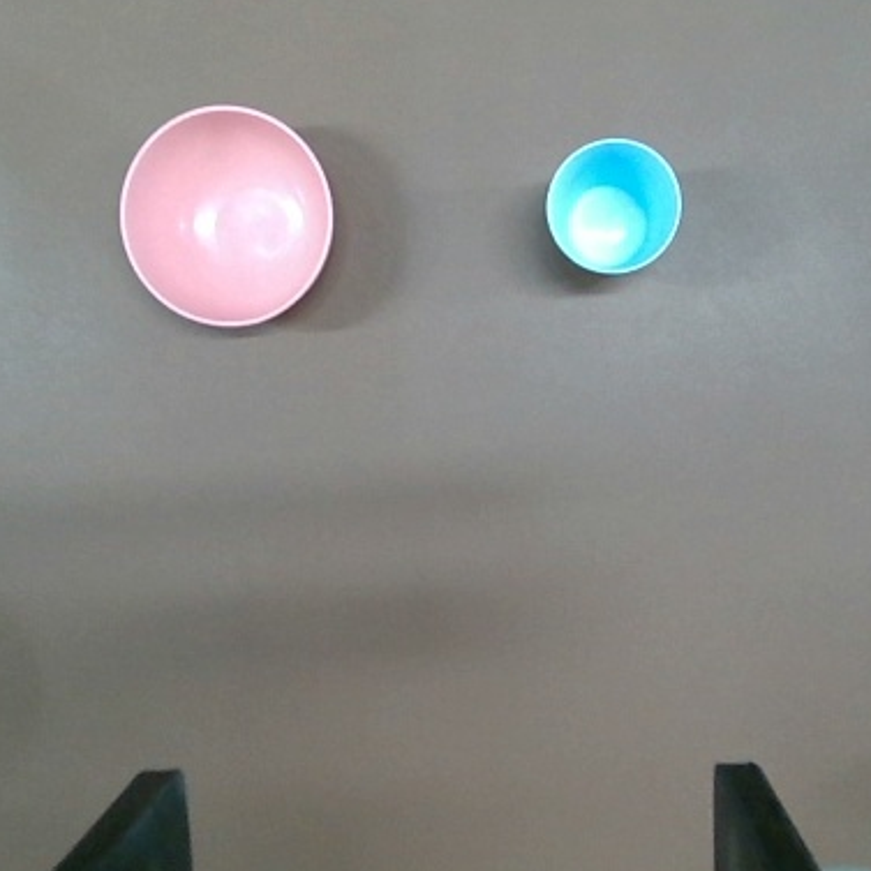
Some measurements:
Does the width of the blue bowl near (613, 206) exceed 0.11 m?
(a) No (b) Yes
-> (a) No
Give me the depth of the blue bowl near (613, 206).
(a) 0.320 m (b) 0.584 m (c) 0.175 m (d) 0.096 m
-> (b) 0.584 m
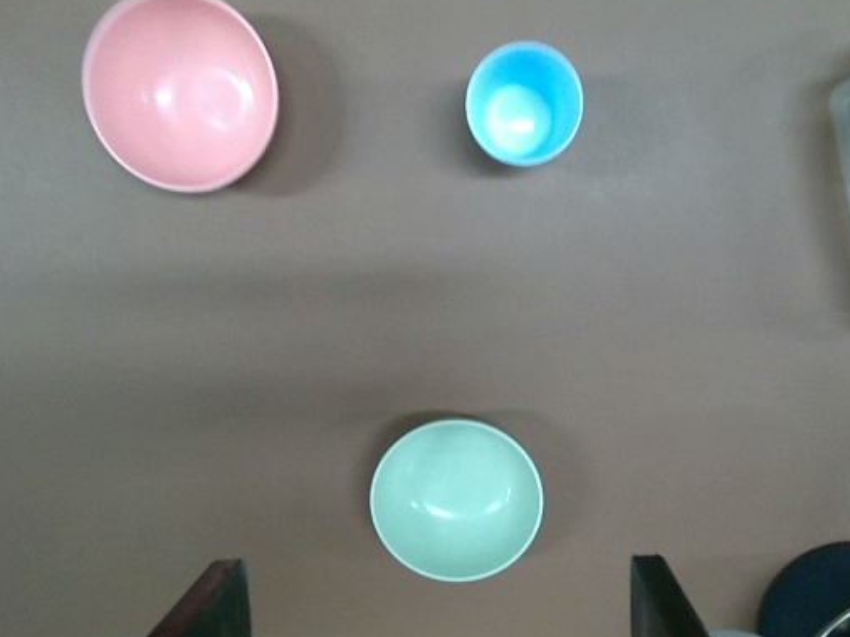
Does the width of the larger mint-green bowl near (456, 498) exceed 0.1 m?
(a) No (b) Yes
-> (b) Yes
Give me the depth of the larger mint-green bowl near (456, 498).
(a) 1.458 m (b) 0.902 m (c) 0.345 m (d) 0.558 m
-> (d) 0.558 m
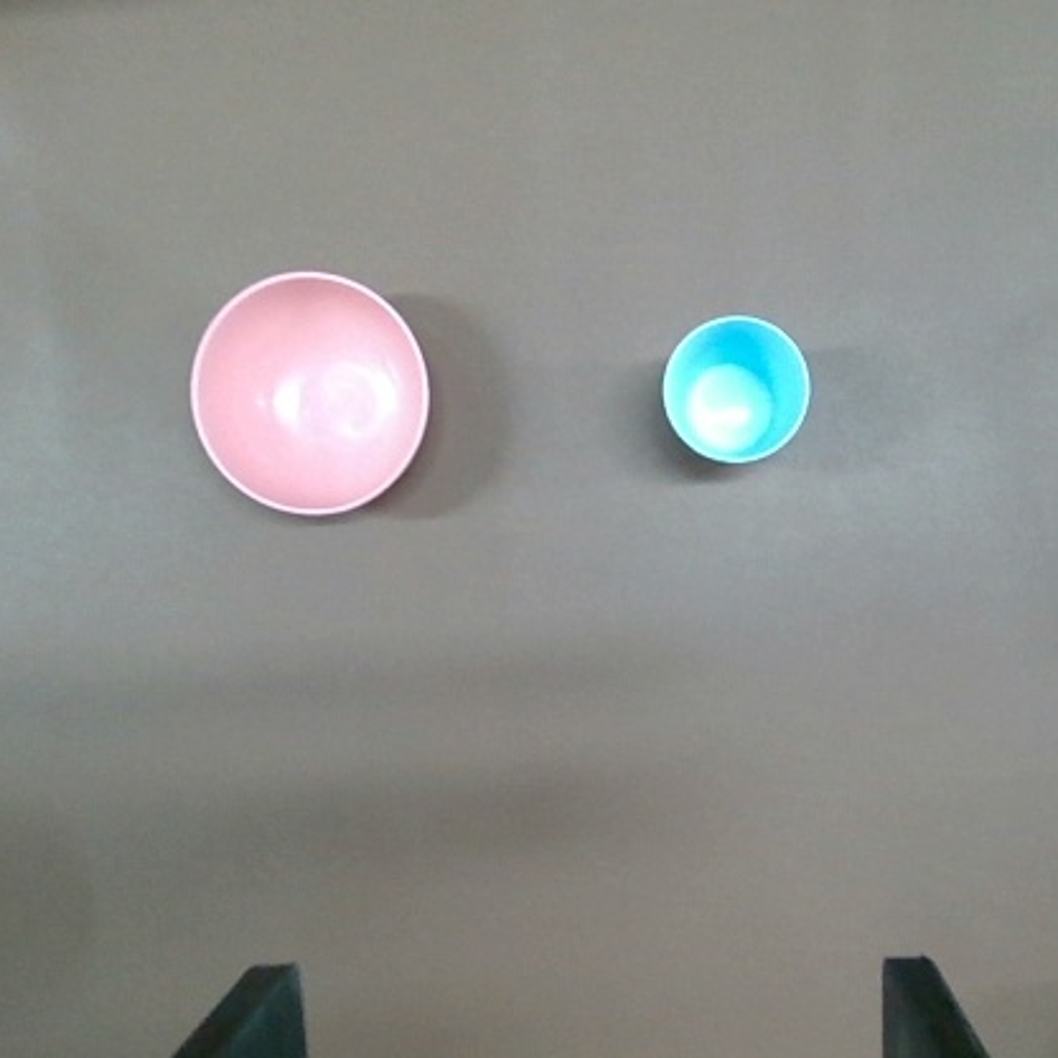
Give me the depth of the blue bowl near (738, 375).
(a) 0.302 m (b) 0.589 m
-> (b) 0.589 m
